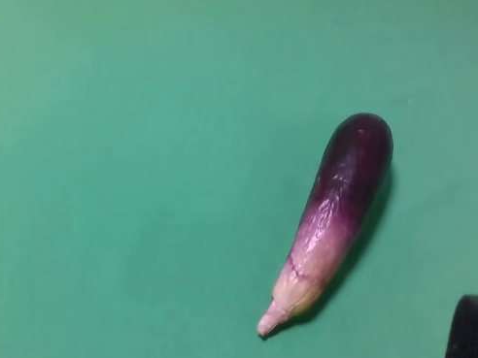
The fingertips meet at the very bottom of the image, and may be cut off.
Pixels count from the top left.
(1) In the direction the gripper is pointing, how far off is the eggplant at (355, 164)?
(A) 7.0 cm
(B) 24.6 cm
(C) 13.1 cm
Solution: B
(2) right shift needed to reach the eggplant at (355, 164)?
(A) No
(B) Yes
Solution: B
